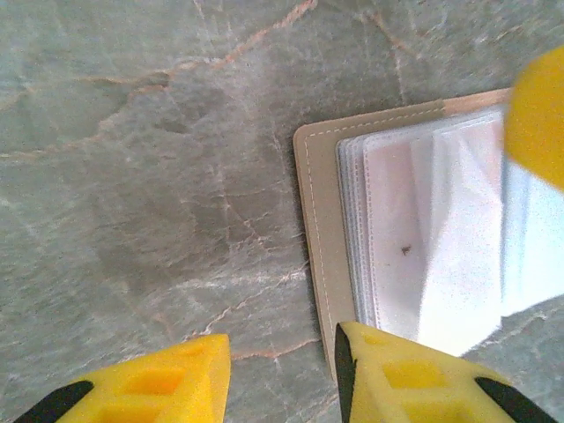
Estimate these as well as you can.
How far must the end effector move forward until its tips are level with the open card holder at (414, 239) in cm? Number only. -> 4.8
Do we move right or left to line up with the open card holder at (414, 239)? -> right
